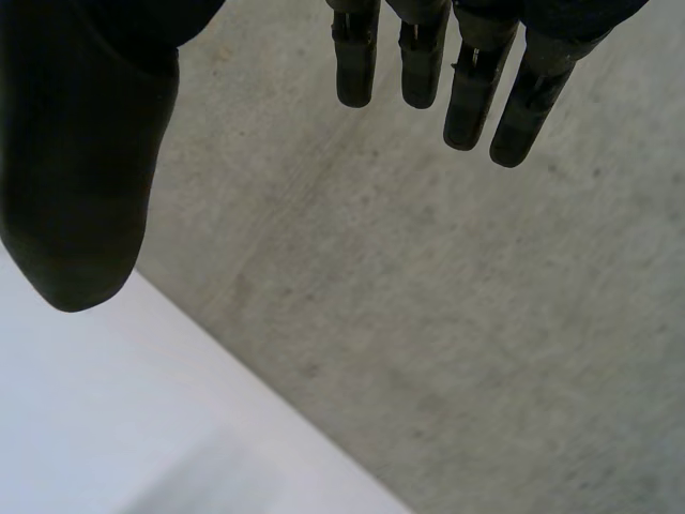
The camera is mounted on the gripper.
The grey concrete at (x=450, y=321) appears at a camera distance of 663 mm.
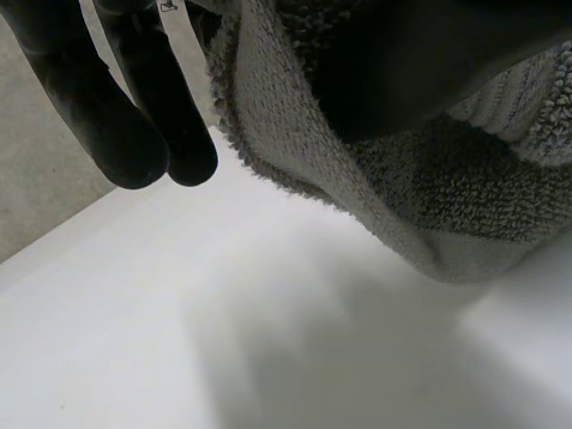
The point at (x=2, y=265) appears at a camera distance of 623 mm.
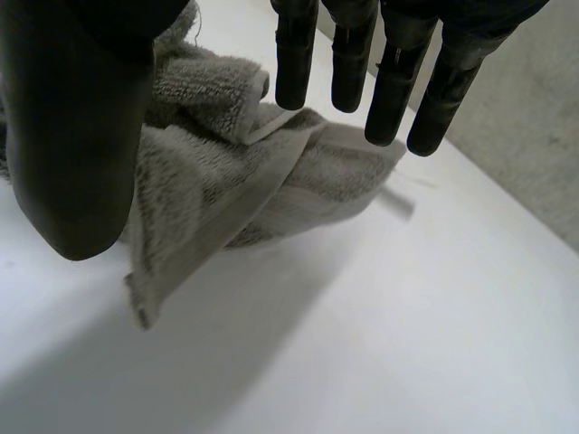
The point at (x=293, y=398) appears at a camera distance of 248 mm.
